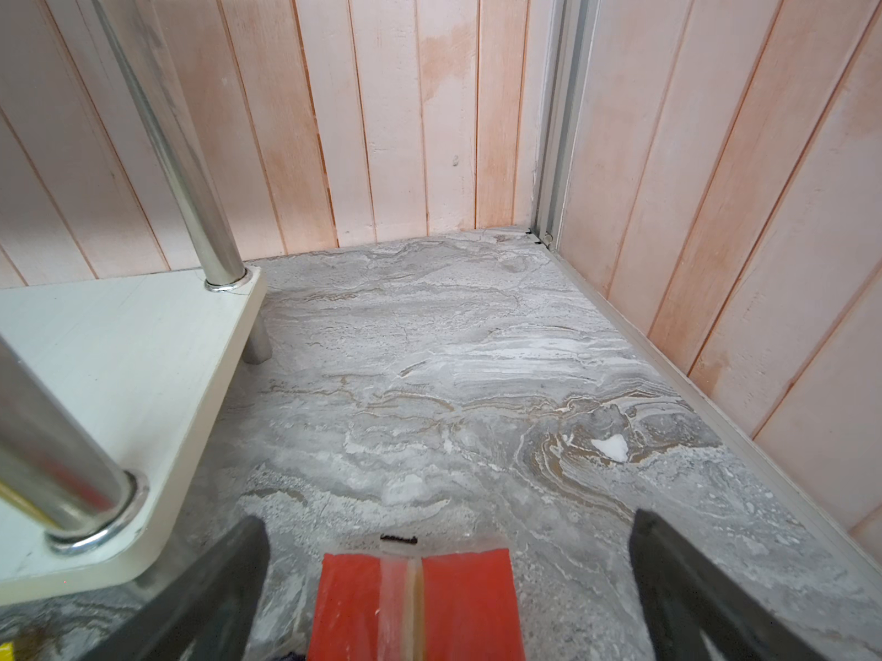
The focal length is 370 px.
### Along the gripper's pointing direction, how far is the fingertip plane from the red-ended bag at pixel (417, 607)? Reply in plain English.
Moving straight along its axis, the tool tip reaches the level of the red-ended bag at pixel (417, 607) after 2.7 cm.

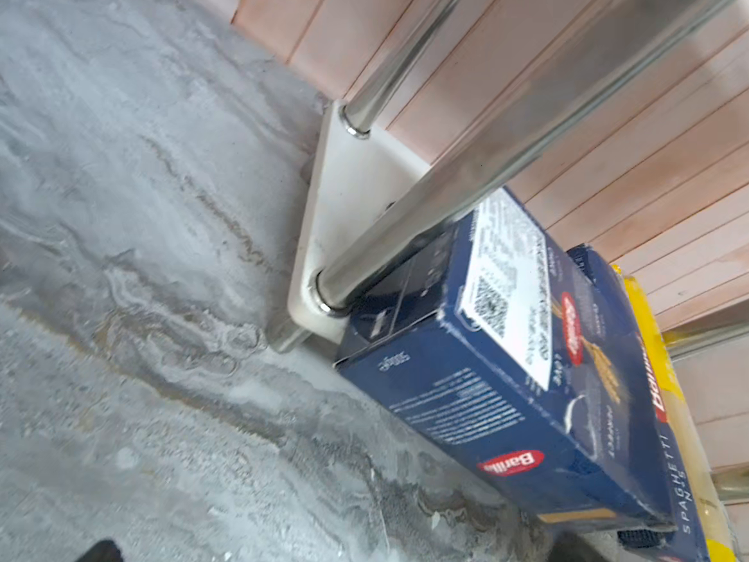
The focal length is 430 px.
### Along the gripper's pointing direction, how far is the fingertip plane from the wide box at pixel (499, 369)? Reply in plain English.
Moving straight along its axis, the tool tip reaches the level of the wide box at pixel (499, 369) after 9.3 cm.

